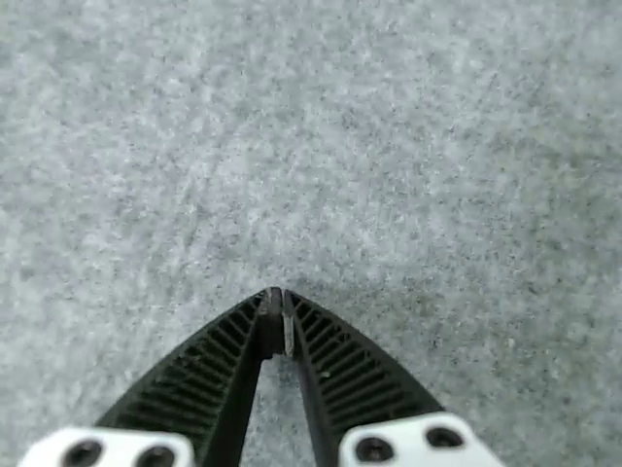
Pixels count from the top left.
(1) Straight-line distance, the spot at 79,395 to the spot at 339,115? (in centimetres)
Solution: 11.3 cm.
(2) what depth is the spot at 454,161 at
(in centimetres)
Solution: 12.7 cm.
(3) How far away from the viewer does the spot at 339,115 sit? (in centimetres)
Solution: 12.9 cm.
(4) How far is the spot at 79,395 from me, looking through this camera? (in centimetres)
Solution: 13.1 cm.
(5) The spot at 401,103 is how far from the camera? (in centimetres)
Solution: 12.8 cm.
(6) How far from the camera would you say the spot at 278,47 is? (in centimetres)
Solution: 13.1 cm.
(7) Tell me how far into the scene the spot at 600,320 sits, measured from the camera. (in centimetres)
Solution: 12.2 cm.
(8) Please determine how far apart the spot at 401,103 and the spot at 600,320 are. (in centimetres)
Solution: 8.2 cm.
